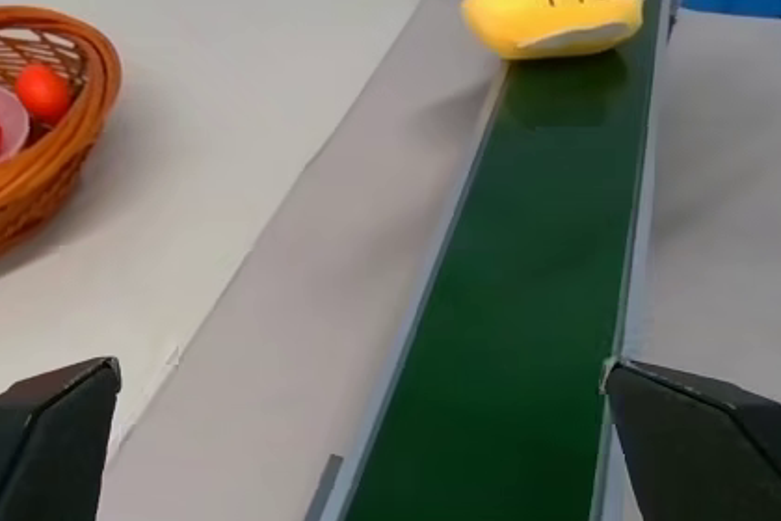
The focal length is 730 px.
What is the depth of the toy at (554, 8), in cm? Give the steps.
Real size: about 10.4 cm
Edge pixels: (463, 15), (641, 2)
Size in the image = sqrt((641 - 463)^2 + (15 - 2)^2) = 178 px
Distance = focal length * real size / size in the image = 730 * 10.4 / 178 = 42.7 cm
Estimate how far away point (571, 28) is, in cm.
41.1
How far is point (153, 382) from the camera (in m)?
0.372
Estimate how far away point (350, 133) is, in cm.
50.5
